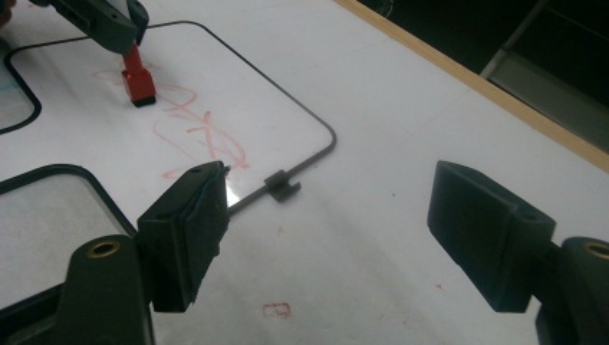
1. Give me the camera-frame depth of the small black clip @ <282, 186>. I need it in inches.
8.0 in.
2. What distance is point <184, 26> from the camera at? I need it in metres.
0.303 m.
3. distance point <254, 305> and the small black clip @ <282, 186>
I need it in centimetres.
7.6 cm.
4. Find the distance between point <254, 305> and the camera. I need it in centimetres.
15.6 cm.
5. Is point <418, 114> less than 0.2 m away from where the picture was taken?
No.
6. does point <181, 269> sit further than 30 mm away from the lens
Yes.
